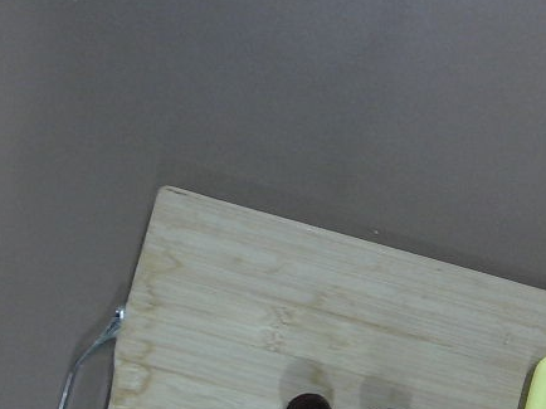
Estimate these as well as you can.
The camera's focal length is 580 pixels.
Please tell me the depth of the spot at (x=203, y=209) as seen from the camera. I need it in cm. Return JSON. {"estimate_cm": 27.8}
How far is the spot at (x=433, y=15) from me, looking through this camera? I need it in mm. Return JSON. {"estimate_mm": 302}
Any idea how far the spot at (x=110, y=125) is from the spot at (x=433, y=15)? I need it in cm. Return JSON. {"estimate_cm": 17.3}
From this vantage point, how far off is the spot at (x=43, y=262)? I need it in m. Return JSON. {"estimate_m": 0.289}
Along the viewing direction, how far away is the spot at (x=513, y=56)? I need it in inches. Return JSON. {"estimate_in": 12.0}
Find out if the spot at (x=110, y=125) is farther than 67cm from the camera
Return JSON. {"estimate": false}
